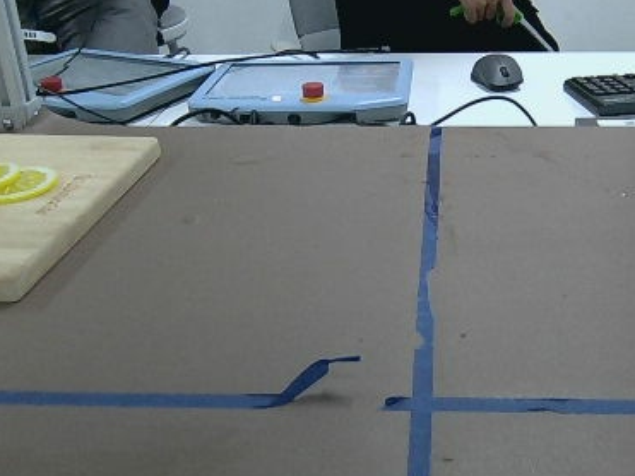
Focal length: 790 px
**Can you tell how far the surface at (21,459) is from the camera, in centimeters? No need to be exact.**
Approximately 36 centimeters

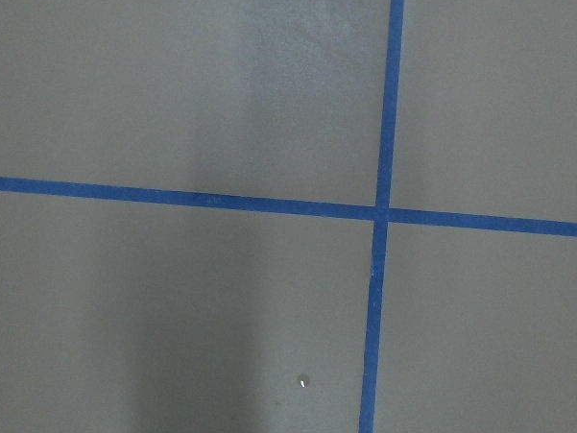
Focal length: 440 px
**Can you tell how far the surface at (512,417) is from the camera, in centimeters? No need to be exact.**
Approximately 32 centimeters

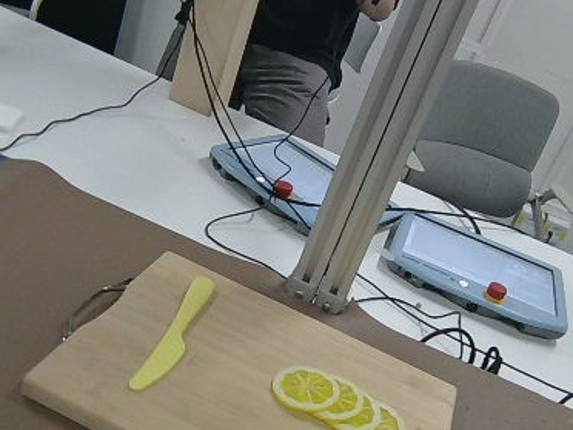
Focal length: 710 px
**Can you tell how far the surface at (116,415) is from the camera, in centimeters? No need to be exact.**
Approximately 54 centimeters

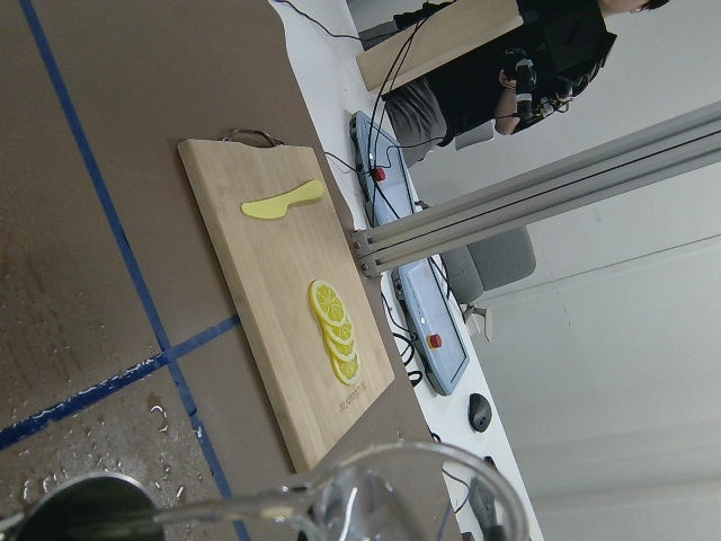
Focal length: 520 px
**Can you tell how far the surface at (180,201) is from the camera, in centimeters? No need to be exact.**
Approximately 47 centimeters

